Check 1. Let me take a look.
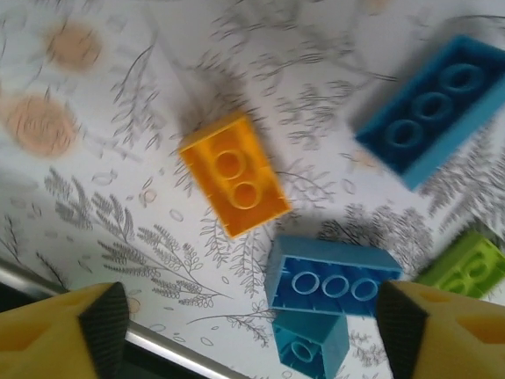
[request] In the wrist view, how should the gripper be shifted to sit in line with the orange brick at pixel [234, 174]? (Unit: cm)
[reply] Left by 0.7 cm / up by 0.7 cm
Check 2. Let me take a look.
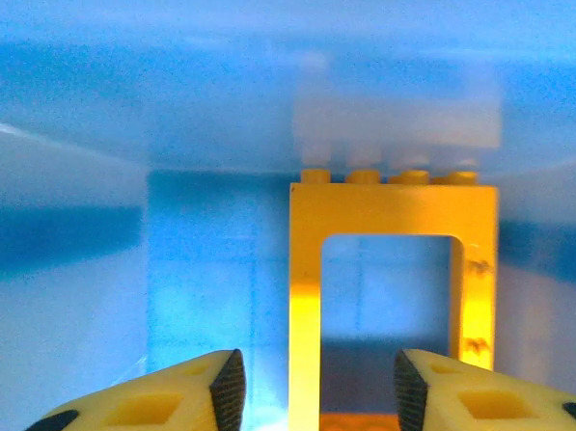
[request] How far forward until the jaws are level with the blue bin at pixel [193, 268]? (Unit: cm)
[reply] 5.6 cm
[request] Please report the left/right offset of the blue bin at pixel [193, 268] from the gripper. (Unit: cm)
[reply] Left by 4.8 cm
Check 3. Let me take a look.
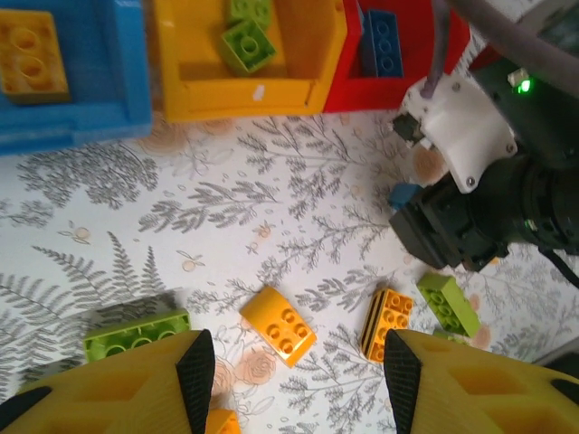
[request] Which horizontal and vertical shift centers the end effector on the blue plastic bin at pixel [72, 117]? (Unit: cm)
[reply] Left by 11.9 cm / up by 3.9 cm
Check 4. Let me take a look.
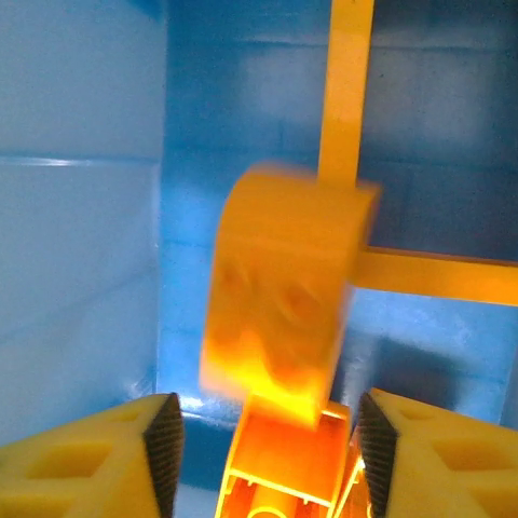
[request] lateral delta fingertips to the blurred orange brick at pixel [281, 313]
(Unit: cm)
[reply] Right by 0.2 cm
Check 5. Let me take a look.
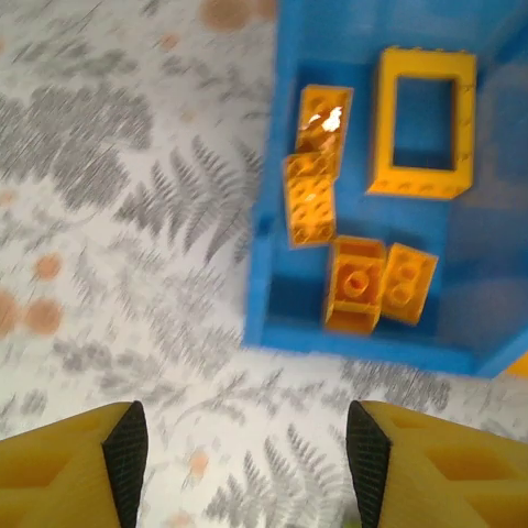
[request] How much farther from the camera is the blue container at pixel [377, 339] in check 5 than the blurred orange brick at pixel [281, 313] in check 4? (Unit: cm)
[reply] 16.7 cm
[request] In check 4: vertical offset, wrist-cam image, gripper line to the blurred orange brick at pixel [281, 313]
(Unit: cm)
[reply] Up by 1.9 cm
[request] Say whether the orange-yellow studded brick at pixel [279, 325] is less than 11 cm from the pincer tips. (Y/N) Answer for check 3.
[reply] N
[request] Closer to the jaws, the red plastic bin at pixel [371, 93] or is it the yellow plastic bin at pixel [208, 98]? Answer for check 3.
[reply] The yellow plastic bin
